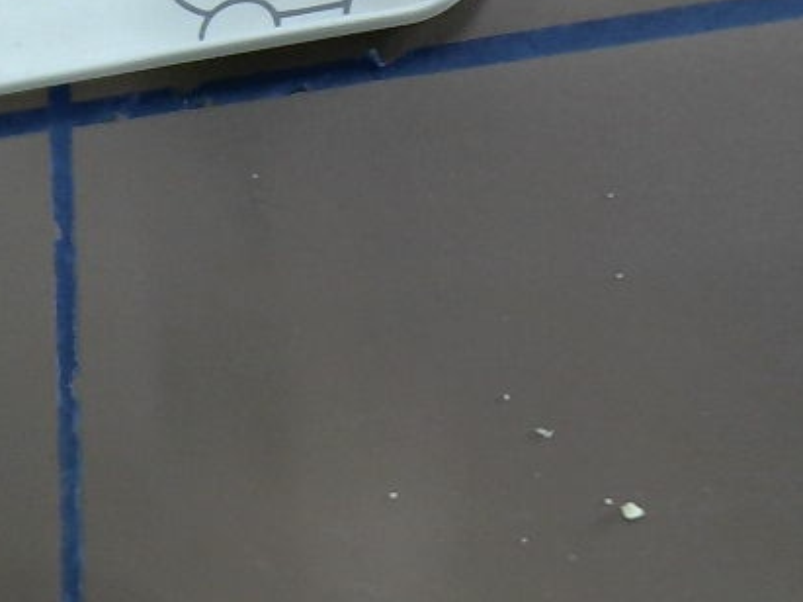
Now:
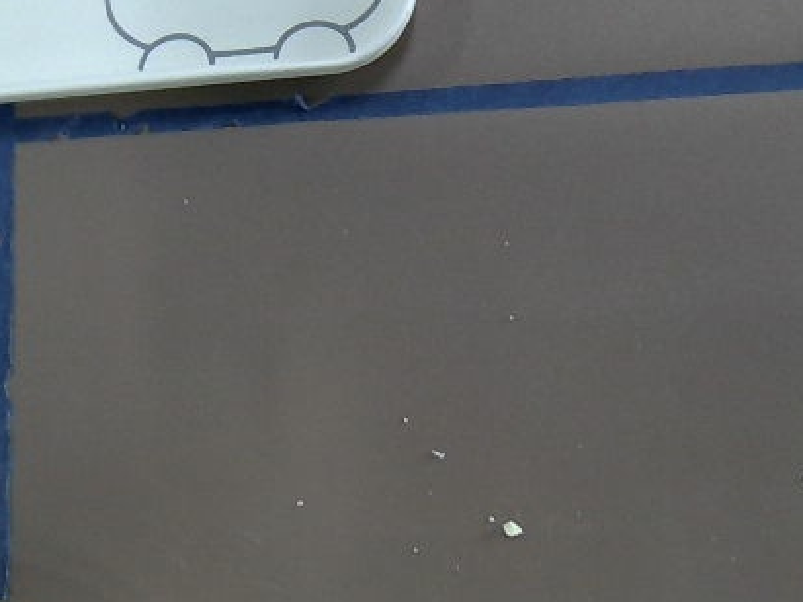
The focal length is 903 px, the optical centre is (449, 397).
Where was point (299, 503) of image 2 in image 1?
[393, 494]
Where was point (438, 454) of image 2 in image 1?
[545, 432]
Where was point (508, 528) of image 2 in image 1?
[628, 510]
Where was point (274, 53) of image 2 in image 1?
[344, 8]
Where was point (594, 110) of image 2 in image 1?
[701, 40]
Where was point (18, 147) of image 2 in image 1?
[76, 132]
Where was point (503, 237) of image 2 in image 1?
[605, 188]
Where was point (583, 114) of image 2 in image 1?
[688, 46]
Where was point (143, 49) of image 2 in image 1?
[204, 17]
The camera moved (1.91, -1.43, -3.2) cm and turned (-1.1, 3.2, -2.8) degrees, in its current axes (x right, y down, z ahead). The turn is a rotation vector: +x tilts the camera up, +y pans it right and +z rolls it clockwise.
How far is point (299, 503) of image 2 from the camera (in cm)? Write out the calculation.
Match in image 1: (393, 494)
Lens distortion: small
Corrected for the turn = (393, 494) rotated by (1.1, -3.2, 2.8) degrees = (338, 473)
Disparity in x = 338 - 299 = 39 px
Pixels from centre = 338 - 449 = -111 px
Depth = (focal length * move right - pixels from centre * move ahead) / disparity = (903 * 1.91 - (-111) * (-3.2)) / 39 = (1724.73 - 355.2) / 39 = 1369.53 / 39 = 35.1 cm
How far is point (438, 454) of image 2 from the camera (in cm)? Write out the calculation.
Match in image 1: (545, 432)
Lens distortion: small
Corrected for the turn = (545, 432) rotated by (1.1, -3.2, 2.8) degrees = (493, 418)
Disparity in x = 493 - 438 = 55 px
Pixels from centre = 493 - 449 = 44 px
Depth = (focal length * move right - pixels from centre * move ahead) / disparity = (903 * 1.91 - 44 * (-3.2)) / 55 = (1724.73 - (-140.8)) / 55 = 1865.53 / 55 = 33.9 cm
